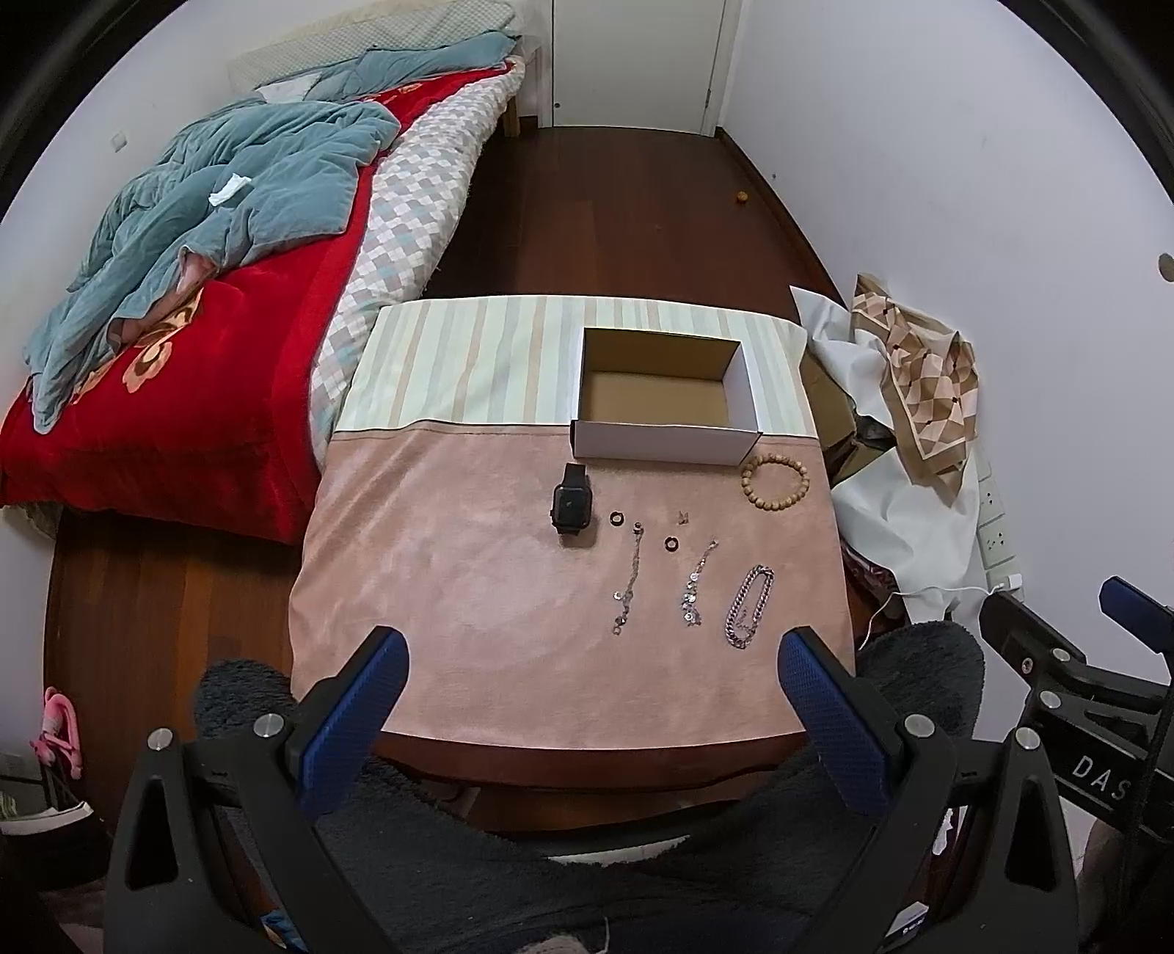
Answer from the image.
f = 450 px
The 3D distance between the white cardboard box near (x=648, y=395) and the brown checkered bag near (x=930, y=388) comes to 666mm.
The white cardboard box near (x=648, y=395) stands 72mm high.
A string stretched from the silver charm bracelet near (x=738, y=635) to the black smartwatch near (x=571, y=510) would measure 196mm.
